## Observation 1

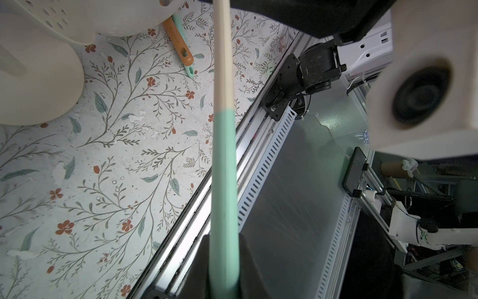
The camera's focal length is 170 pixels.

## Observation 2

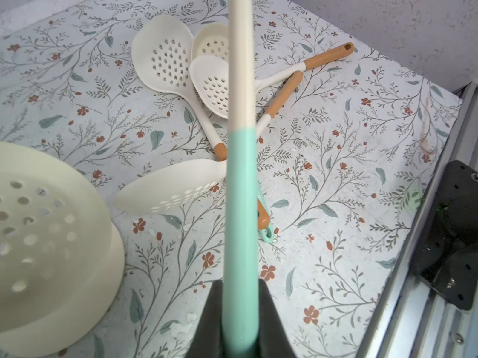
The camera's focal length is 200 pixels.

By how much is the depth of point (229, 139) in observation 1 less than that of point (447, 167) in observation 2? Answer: 25.1cm.
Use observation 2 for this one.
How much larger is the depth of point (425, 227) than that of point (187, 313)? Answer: 5.1cm.
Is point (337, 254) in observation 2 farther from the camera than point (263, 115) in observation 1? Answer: Nope.
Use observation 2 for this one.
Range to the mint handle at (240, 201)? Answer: 6.7cm.
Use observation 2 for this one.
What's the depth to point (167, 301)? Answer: 23.0cm.
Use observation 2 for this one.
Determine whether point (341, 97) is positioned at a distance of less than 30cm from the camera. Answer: Nope.
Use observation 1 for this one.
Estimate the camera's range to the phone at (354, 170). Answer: 61.9cm.
